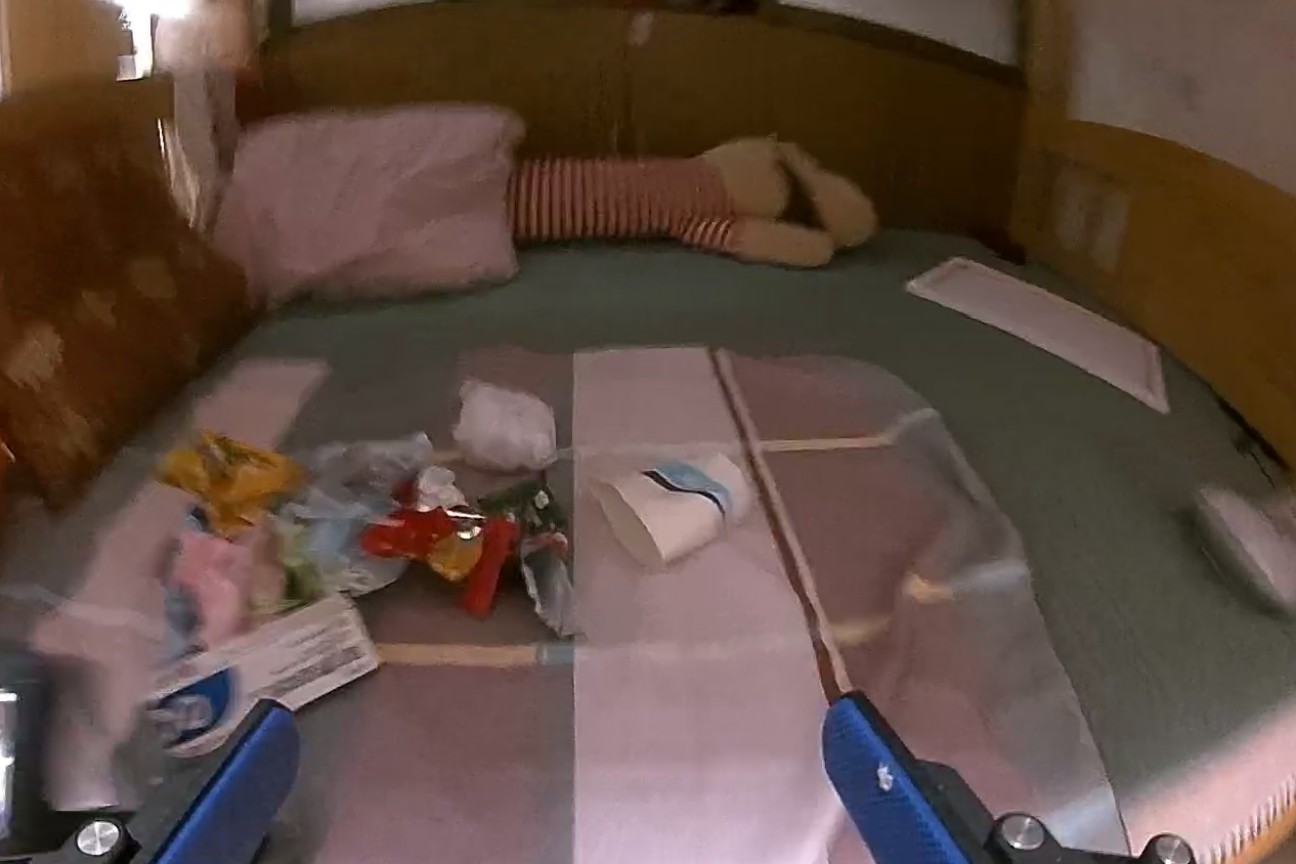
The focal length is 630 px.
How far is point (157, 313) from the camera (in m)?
0.574
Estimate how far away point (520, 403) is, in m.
0.484
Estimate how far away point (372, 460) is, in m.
0.408
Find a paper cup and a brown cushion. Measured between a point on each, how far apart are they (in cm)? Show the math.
Paper cup: at (665, 511), depth ≈ 39.7 cm
Brown cushion: at (80, 229), depth ≈ 49.9 cm
Offset in the image plane ≈ 69.7 cm
Depth offset = 49.9 - 39.7 = 10.2 cm
Distance = √(offset in the image plane² + depth offset²) = √(69.7² + 10.2²) = 70.4 cm
